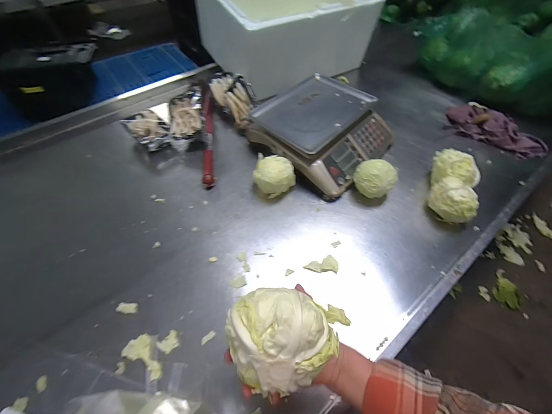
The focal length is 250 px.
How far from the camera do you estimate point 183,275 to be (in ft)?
1.85

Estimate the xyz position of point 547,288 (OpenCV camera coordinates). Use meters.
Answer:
(1.393, 0.416, 1.303)

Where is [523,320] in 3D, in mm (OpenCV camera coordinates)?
(1186, 541, 1219)

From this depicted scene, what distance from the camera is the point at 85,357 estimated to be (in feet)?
1.54

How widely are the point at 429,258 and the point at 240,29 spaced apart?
803mm

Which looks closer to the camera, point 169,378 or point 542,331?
point 169,378

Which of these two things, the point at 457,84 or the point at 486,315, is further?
the point at 486,315

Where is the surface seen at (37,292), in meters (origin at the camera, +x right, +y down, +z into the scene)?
(-0.487, 0.175, 0.519)

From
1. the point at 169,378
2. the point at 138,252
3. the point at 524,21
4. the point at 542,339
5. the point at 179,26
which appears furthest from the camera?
the point at 179,26

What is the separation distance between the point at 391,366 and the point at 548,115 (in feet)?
3.28

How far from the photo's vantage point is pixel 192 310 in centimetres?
52.7

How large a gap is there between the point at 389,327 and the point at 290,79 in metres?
0.82

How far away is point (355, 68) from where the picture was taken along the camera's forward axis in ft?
3.56

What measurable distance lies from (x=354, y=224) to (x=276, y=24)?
0.63m

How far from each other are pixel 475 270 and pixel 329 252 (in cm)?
123.1

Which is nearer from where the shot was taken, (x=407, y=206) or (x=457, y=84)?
(x=407, y=206)

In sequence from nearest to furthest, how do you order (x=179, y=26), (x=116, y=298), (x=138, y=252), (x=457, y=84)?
(x=116, y=298), (x=138, y=252), (x=457, y=84), (x=179, y=26)

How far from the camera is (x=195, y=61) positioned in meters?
2.39

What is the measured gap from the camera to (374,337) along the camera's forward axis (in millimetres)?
500

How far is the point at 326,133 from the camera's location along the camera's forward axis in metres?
0.69

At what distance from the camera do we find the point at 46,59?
1.68 meters

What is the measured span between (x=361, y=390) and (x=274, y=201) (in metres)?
0.45

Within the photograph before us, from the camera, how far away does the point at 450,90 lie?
3.231ft
